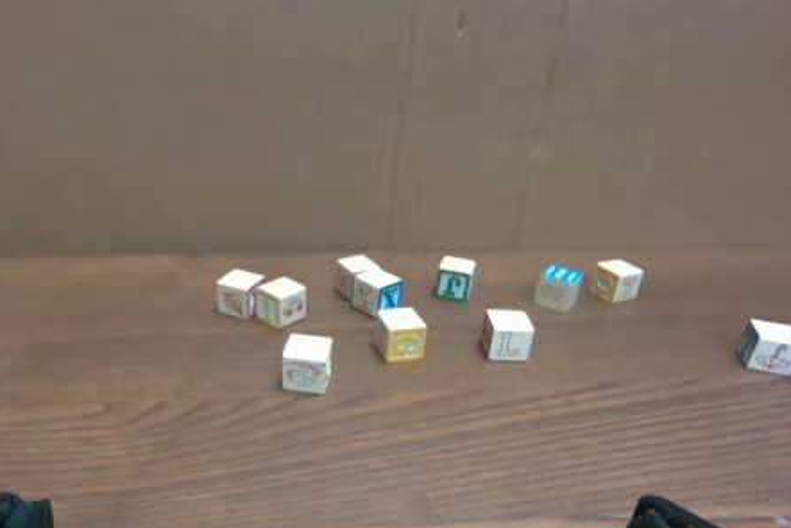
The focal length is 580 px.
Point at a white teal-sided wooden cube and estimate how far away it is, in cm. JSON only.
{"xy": [770, 349], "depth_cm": 43.9}
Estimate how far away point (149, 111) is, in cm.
55.0
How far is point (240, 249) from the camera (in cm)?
62.7
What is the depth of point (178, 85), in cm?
54.0
